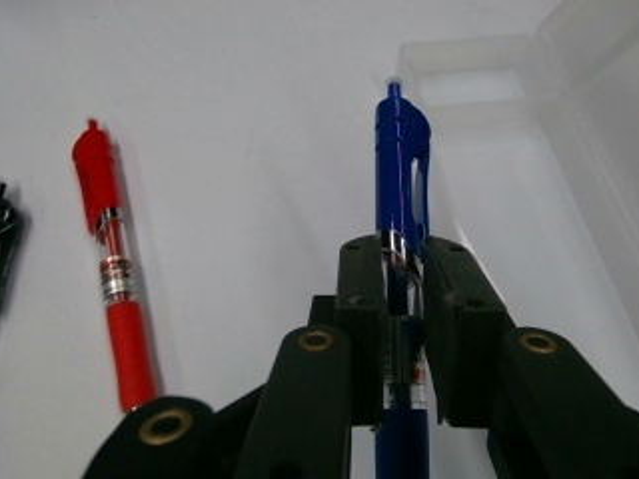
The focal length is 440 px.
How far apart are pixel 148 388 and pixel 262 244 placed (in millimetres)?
68

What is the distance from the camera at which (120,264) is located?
0.569 feet

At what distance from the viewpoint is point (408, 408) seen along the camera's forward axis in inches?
3.27

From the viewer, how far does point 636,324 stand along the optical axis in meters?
0.166

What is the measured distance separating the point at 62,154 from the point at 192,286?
0.306 ft

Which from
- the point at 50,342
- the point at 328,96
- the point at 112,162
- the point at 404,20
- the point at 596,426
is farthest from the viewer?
the point at 404,20

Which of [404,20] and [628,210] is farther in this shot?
[404,20]

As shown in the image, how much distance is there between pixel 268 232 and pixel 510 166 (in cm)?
11.9

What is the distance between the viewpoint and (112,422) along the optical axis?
158mm

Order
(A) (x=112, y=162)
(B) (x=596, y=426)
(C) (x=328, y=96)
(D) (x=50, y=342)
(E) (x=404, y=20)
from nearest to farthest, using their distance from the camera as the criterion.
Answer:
(B) (x=596, y=426) → (D) (x=50, y=342) → (A) (x=112, y=162) → (C) (x=328, y=96) → (E) (x=404, y=20)

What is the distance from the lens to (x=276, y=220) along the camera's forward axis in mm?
192

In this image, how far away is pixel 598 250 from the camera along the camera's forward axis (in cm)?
18.2

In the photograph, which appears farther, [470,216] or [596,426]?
[470,216]

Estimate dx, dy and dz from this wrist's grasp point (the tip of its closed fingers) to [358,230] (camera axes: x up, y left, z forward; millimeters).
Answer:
(10, 1, 78)

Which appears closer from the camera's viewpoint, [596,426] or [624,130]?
[596,426]

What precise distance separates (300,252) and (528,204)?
106 millimetres

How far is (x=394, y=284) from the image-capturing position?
0.094 m

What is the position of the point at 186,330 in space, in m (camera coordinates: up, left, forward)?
(-0.035, 0.051, 0.172)

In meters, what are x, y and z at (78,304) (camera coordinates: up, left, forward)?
(-0.025, 0.093, 0.177)

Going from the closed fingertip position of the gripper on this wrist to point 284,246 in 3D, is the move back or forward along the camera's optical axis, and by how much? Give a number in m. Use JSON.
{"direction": "forward", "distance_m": 0.075}

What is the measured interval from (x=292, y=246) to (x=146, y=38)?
14.8cm

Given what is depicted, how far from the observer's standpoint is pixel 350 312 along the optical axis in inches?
2.79

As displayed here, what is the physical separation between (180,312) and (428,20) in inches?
8.20

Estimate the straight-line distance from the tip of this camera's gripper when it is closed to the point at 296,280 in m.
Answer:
0.074

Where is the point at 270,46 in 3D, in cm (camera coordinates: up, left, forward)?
(10.5, 2.6, 23.9)

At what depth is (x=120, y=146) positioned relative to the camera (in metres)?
0.210

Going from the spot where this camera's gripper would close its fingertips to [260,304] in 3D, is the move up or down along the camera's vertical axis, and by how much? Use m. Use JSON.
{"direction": "down", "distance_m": 0.019}
